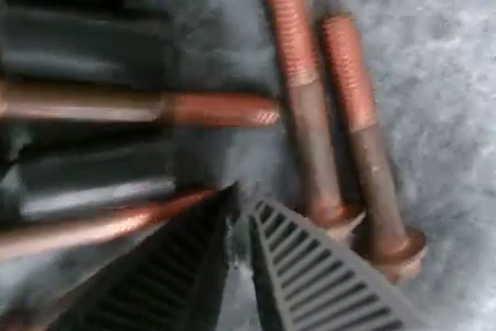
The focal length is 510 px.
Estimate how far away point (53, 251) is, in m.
0.134
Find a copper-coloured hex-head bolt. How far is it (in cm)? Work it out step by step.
Position in the image: (398, 248)
Endpoints: (349, 15), (404, 278)
Size in pixels = √((404 − 349)² + (278 − 15)²) = 269 px
True size ≈ 7.1 cm
Depth = focal length × true size ÷ size in pixels = 510 × 7.1 ÷ 269 = 13.5 cm
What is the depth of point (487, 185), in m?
0.159
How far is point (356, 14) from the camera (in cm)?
13.5
